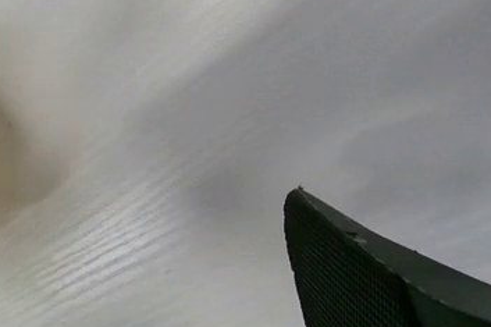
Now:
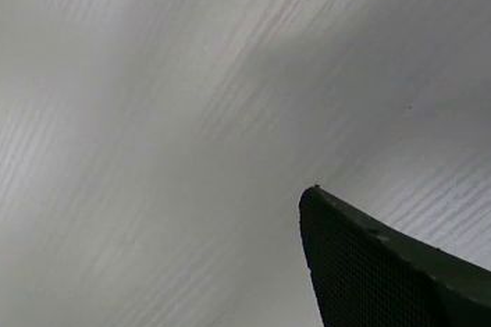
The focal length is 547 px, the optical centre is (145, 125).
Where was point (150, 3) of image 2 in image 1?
[274, 167]
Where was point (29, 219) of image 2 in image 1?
[33, 287]
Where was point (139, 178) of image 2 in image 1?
[188, 312]
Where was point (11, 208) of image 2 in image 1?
[13, 269]
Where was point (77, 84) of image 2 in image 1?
[140, 199]
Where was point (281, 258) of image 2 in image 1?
out of view
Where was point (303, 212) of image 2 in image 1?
on the gripper
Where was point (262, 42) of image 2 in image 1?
hidden
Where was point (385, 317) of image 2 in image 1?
on the gripper
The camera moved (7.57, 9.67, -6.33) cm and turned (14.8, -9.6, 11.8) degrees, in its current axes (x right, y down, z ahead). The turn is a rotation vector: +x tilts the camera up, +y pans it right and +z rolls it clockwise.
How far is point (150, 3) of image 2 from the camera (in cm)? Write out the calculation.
Match in image 1: (274, 167)
Lens distortion: small
Without the rotation = (274, 167) rotated by (-14.8, 9.6, -11.8) degrees = (407, 280)
Parallax in y = 280 - 3 = 277 px
Pixels from centre = 280 - 125 = 155 px
Depth = (focal length * move down - pixels from centre * move ahead) / parallax = (547 * 9.67 - 155 * (-6.33)) / 277 = (5289.49 - (-981.15)) / 277 = 6270.64 / 277 = 22.6 cm
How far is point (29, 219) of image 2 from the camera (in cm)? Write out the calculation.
Match in image 1: (33, 287)
Lens distortion: small
Without the rotation = (33, 287) rotated by (-14.8, 9.6, -11.8) degrees = (173, 466)
Parallax in y = 466 - 219 = 247 px
Pixels from centre = 466 - 125 = 341 px
Depth = (focal length * move down - pixels from centre * move ahead) / parallax = (547 * 9.67 - 341 * (-6.33)) / 247 = (5289.49 - (-2158.53)) / 247 = 7448.02 / 247 = 30.2 cm
